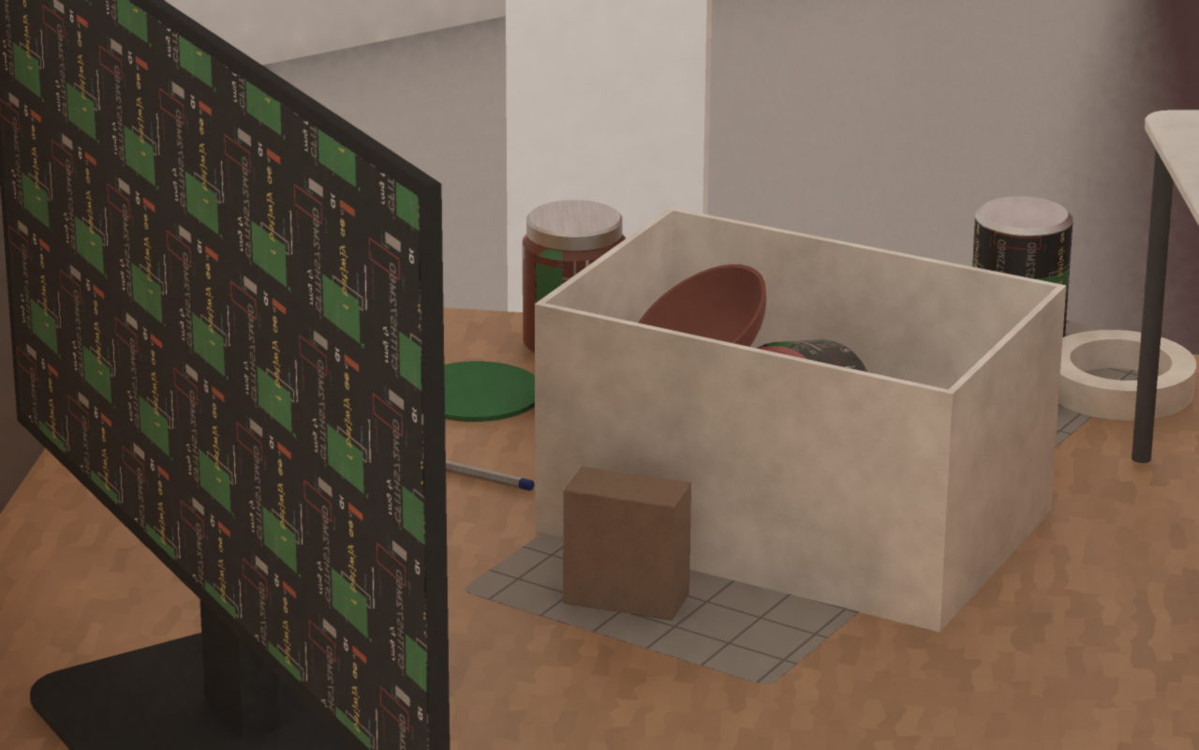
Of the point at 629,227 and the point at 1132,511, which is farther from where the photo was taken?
the point at 629,227

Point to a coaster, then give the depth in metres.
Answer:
(486, 391), 2.531 metres

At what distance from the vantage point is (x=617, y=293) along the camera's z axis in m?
2.36

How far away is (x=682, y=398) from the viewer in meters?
2.23

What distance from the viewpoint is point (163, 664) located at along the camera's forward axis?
7.018ft

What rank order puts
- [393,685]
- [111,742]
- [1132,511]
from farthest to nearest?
[1132,511], [111,742], [393,685]

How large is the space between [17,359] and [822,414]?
0.53 m

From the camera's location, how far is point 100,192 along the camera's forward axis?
6.703 feet

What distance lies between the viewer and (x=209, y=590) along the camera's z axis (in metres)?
2.02

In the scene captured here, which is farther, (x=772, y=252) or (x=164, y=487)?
(x=772, y=252)

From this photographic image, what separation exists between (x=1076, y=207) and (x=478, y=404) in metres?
3.04

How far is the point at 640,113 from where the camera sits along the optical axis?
411.1cm

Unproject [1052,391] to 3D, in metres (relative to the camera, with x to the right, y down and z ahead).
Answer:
(0.309, 0.011, 2.314)

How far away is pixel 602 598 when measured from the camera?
2.22 m

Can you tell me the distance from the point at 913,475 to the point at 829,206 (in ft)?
10.70

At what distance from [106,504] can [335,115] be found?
496mm

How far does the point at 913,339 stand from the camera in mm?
2361

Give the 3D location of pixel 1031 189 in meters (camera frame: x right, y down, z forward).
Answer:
(0.698, -0.299, 5.482)
